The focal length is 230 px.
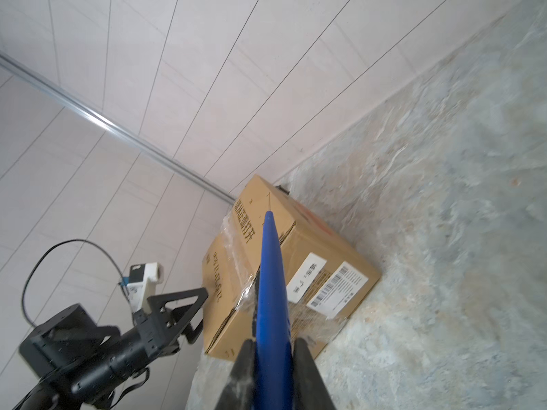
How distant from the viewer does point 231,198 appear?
101.2cm

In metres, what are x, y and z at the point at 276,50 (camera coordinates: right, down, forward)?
(0.004, -0.324, 0.544)

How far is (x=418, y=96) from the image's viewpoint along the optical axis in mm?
467

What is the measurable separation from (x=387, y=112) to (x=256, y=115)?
346 millimetres

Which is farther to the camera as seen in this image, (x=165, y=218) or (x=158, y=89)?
(x=165, y=218)

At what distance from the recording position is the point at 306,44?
523mm

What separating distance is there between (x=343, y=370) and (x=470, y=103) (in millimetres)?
425

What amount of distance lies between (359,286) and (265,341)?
0.287 meters

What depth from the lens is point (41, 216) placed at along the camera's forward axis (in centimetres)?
64.9

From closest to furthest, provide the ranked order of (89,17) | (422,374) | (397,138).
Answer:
(422,374) → (397,138) → (89,17)

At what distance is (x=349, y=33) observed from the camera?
0.494 meters

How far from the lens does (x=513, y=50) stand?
0.360 meters

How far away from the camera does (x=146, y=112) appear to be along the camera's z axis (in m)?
0.759

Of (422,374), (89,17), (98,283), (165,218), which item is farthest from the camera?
(165,218)

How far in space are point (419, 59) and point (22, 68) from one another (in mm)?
1092

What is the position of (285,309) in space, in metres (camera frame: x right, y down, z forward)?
(0.005, 0.041, 0.093)

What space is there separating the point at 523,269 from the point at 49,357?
549 millimetres

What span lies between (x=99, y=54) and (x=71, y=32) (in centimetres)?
6.4

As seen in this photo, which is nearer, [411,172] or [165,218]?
[411,172]

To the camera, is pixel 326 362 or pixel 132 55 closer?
pixel 326 362

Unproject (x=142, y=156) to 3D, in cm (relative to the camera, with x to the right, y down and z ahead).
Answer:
(-49.4, -16.8, 87.2)

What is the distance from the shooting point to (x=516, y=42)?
1.188 feet

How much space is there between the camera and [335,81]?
56.8 cm
